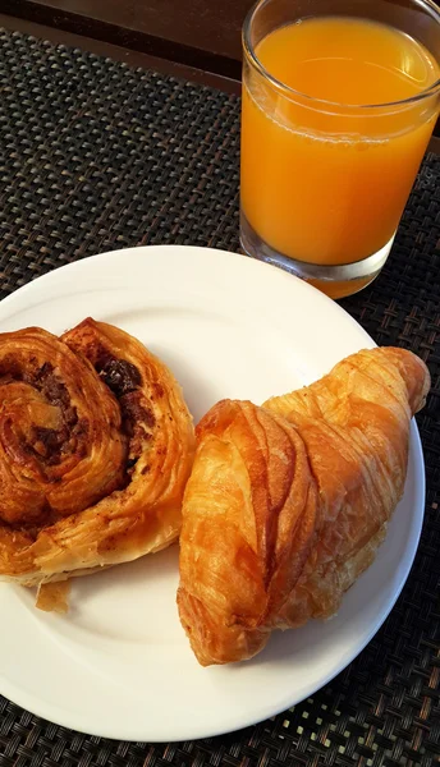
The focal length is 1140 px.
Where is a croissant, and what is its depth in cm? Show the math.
Location: (293, 501)
Opposite edges: (193, 650), (398, 350)
Size in pixels = sqrt((398 - 193)^2 + (650 - 350)^2) = 363 px
Physical size: about 12.0 cm
Distance from the camera = focal length * physical size / size in pixels = 1140 * 12.0 / 363 = 37.7 cm
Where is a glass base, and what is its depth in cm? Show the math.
Location: (316, 271)
Opposite edges: (242, 247), (372, 279)
Size in pixels = sqrt((372 - 242)^2 + (279 - 247)^2) = 134 px
Physical size: about 5.7 cm
Distance from the camera = focal length * physical size / size in pixels = 1140 * 5.7 / 134 = 48.5 cm
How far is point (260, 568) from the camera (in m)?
0.363
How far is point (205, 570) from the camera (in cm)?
36.9
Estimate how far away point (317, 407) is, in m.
0.405
